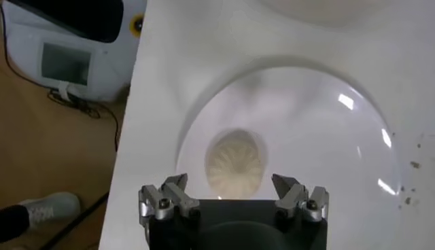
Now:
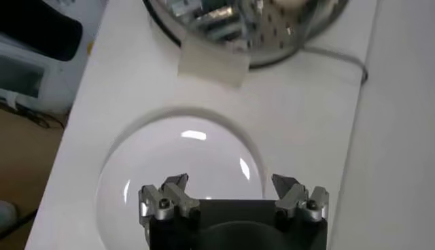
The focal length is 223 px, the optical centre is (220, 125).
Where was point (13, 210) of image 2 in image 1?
[77, 201]
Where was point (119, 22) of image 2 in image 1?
out of view
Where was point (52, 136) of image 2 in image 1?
[105, 127]
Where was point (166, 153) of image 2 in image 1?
[259, 121]
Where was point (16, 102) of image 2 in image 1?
[67, 91]
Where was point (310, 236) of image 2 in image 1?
on the gripper
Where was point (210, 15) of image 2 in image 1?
out of view
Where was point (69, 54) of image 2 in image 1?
[112, 34]
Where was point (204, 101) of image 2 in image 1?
[302, 46]
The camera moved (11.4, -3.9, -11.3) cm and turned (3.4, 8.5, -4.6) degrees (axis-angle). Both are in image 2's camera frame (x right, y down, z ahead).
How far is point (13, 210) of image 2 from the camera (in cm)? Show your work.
Same point in image 1: (77, 201)
Lens distortion: small
Corrected for the turn = (77, 201) rotated by (-3.4, -8.5, 4.6) degrees = (13, 211)
Disparity in y = 211 - 210 = 1 px, too small to triangulate
Estimated depth ≈ 101.0 cm
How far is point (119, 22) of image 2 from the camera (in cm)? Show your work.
Same point in image 1: out of view, so can't triangulate
Estimated depth ≈ 43.8 cm
